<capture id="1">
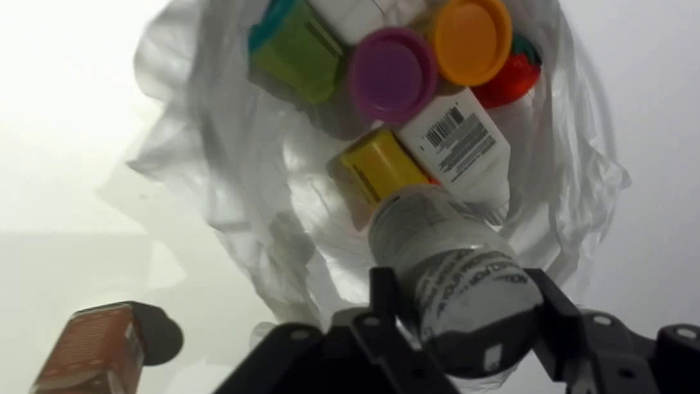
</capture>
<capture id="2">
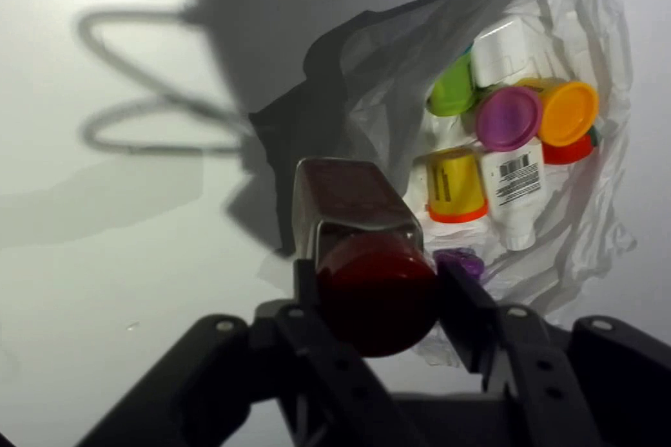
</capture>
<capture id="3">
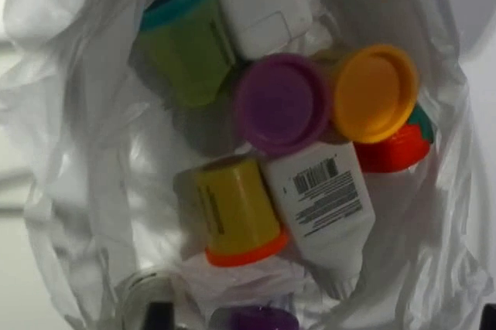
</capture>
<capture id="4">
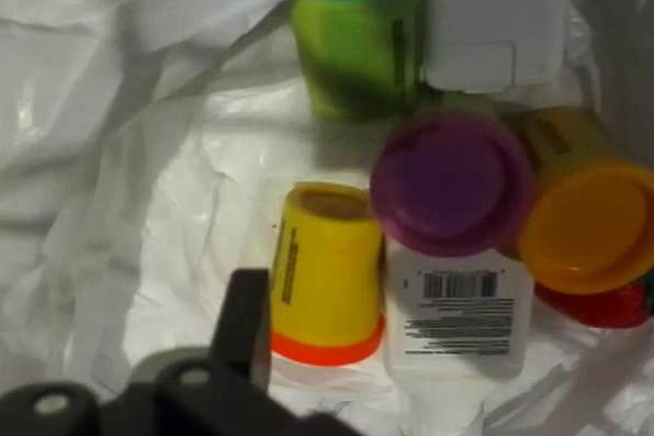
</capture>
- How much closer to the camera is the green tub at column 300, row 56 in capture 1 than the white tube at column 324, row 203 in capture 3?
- 7.9 cm
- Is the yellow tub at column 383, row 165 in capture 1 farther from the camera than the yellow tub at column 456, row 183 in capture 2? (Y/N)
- N
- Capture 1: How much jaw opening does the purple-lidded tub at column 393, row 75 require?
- 5.1 cm
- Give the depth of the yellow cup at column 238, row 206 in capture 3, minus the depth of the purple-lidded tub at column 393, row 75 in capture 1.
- 5.4 cm
